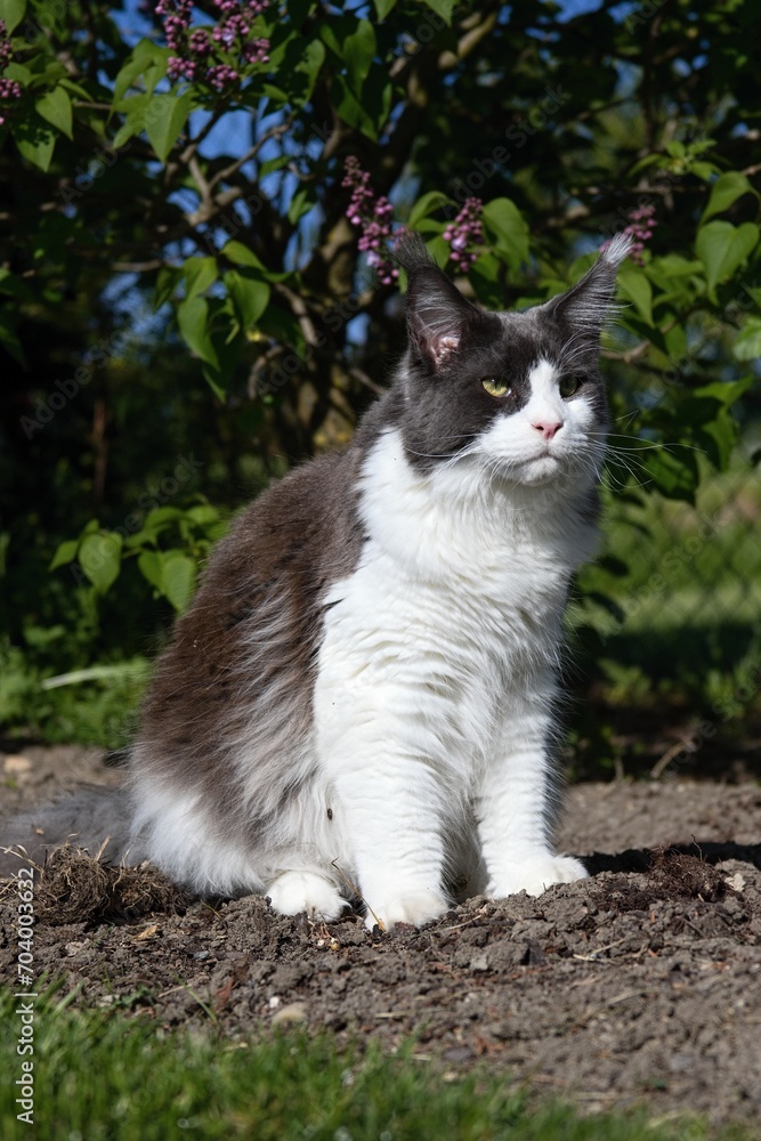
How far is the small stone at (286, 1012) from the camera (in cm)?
207.8
